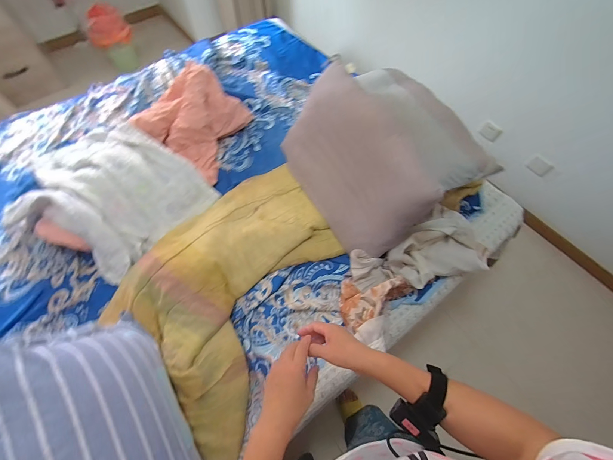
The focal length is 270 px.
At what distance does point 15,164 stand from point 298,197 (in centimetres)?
130.9

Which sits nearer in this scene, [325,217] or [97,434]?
[97,434]

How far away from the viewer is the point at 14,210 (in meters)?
0.98

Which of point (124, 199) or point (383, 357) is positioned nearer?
point (383, 357)

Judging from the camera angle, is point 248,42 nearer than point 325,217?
No

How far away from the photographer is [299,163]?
111.3cm

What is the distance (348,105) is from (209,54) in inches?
42.84

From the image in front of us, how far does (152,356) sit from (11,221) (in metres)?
0.81

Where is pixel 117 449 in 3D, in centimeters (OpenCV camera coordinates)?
(-36.5, 42.6, 51.9)

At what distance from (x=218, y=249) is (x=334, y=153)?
53.4 centimetres

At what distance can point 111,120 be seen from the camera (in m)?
1.34

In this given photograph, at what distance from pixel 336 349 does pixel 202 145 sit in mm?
1061

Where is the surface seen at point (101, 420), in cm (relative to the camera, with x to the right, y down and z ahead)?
(-40.5, 37.6, 53.0)

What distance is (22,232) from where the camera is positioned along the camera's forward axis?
106.7 centimetres

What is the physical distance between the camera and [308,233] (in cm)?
98.4

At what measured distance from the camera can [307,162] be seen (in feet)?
3.56

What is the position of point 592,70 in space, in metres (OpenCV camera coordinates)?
(0.866, -0.483, 0.812)

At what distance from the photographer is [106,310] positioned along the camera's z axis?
2.875 ft

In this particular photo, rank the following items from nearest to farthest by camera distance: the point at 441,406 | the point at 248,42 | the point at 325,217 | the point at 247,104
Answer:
the point at 441,406, the point at 325,217, the point at 247,104, the point at 248,42

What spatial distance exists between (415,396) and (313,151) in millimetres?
873

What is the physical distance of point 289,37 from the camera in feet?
5.26

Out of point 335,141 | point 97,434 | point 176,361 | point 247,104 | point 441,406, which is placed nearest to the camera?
point 441,406

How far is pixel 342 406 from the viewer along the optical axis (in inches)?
48.38
